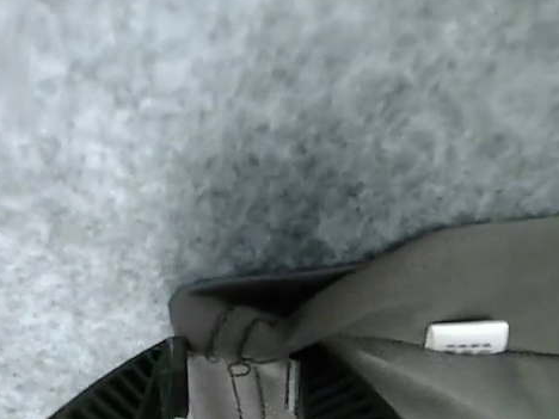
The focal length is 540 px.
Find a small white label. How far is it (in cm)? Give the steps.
Location: (466, 334)
Opposite edges: (425, 337), (508, 337)
Size in pixels = 508 - 425 = 83 px
True size ≈ 1.8 cm
Distance = focal length · true size / size in pixels = 540 · 1.8 / 83 = 11.7 cm
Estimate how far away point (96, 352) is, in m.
0.127
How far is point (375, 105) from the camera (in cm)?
9.5
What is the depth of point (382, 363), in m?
0.125
